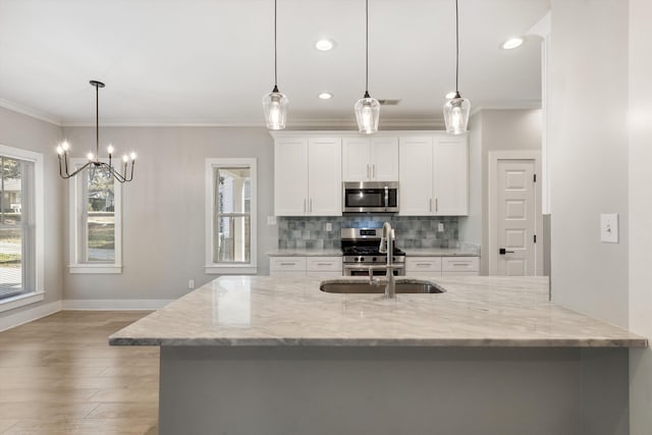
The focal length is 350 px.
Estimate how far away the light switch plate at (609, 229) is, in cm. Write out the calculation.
Opposite edges: (609, 213), (609, 243)
Actual size: about 11.2 cm
Apparent size = 243 - 213 = 30 px
Distance from the camera = focal length * actual size / apparent size = 350 * 11.2 / 30 = 130.7 cm
